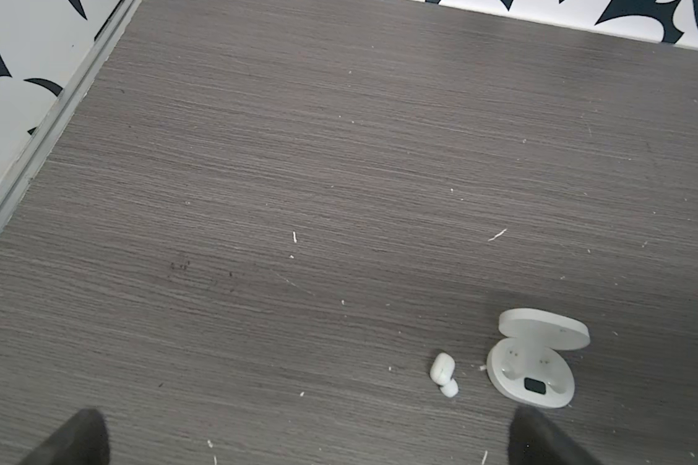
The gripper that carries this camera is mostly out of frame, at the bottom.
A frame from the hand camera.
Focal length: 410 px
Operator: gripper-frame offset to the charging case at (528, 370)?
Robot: right by 16.8 cm / down by 15.4 cm / forward by 15.5 cm
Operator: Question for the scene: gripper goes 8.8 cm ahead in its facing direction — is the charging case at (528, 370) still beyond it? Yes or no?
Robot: yes
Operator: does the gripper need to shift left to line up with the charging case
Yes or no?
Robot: no
